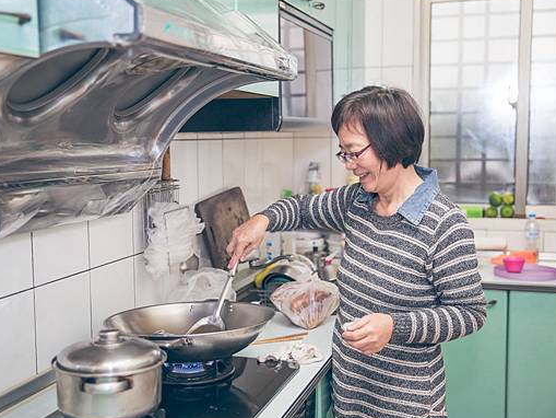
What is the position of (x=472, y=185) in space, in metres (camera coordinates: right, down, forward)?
(0.94, -0.11, 3.70)

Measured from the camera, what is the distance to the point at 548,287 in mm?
2922

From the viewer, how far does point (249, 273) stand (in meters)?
2.85

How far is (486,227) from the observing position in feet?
11.6

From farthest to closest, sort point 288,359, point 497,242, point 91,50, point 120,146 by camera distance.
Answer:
point 497,242, point 288,359, point 120,146, point 91,50

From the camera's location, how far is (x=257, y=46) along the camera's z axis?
4.93 ft

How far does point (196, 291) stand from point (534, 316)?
1.44 meters

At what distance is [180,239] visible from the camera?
7.20ft

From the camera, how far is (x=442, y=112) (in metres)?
3.71

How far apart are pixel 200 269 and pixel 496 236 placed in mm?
1710

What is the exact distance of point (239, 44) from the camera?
140 centimetres

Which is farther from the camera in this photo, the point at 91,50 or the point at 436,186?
the point at 436,186

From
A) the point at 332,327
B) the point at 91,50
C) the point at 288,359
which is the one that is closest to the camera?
the point at 91,50

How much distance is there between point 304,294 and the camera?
2.31m

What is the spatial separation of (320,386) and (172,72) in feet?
2.99

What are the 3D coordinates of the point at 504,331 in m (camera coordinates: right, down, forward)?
(0.89, 0.48, 2.99)

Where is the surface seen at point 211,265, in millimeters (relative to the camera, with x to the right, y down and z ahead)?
(-221, 187, 2519)

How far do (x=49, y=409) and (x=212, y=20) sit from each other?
2.91ft

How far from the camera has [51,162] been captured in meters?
1.40

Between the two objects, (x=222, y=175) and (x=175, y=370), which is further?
(x=222, y=175)

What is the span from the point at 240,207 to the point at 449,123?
55.3 inches

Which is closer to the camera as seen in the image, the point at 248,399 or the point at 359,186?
the point at 248,399

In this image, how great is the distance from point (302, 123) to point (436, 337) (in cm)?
97
